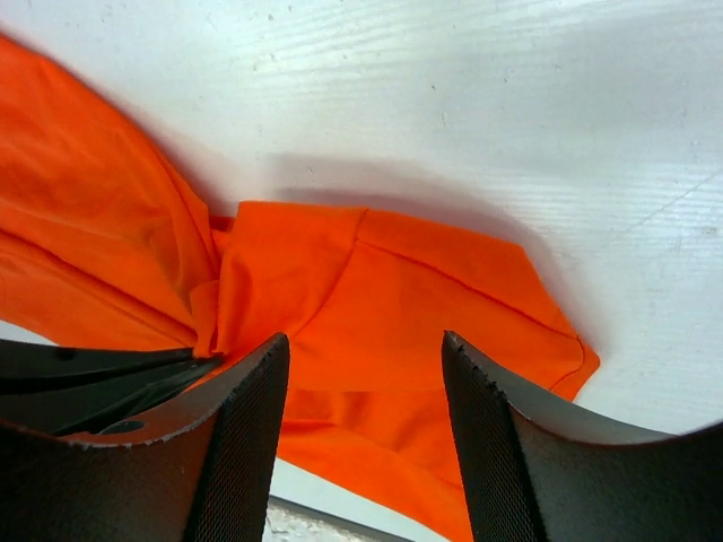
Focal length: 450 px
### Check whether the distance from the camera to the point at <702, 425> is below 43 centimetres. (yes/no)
Yes.

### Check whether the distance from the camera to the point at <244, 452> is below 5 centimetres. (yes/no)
No.

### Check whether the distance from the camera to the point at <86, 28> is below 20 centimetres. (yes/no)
No.

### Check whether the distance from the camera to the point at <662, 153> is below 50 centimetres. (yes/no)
Yes.

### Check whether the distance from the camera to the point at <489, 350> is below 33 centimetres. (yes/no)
Yes.

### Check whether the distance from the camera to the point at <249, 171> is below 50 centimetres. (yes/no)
Yes.

